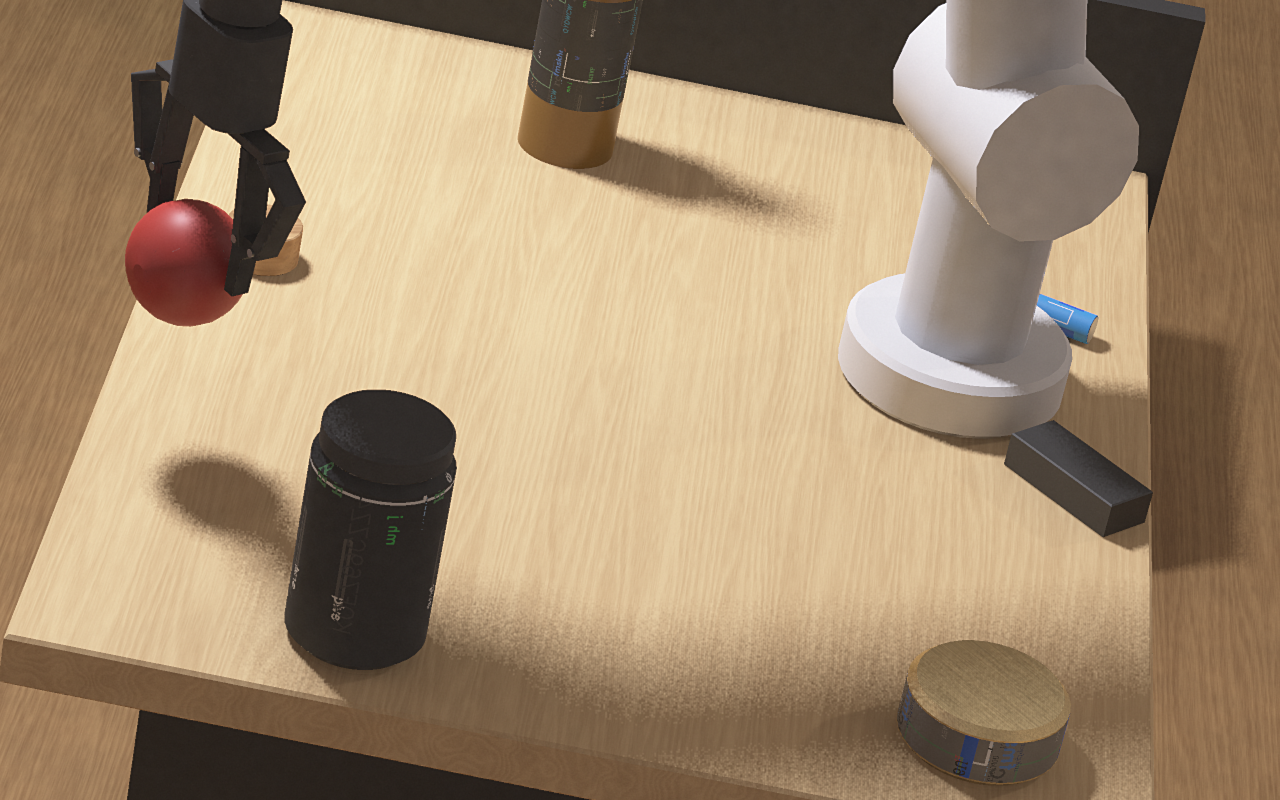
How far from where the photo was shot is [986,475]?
2.464m

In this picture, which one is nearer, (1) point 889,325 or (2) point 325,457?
(2) point 325,457

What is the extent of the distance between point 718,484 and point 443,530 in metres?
0.268

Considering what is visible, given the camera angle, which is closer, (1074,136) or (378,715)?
(378,715)

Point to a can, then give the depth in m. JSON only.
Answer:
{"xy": [983, 712], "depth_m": 2.203}

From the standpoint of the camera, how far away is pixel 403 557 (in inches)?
85.13

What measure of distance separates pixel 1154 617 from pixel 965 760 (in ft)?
5.402

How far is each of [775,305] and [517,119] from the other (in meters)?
0.241

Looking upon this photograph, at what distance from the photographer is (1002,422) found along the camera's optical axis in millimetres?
2490

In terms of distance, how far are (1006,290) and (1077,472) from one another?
0.373 ft

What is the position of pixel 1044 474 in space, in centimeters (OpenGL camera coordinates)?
(22.7, -4.2, -245.3)

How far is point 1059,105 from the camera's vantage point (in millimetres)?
2392

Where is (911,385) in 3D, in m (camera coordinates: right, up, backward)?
(0.154, 0.008, -2.480)

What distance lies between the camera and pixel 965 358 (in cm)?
249.5

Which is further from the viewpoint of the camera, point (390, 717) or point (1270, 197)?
point (1270, 197)

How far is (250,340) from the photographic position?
244.9 cm

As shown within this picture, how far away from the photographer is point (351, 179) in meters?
2.625

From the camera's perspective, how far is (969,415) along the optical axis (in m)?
2.482
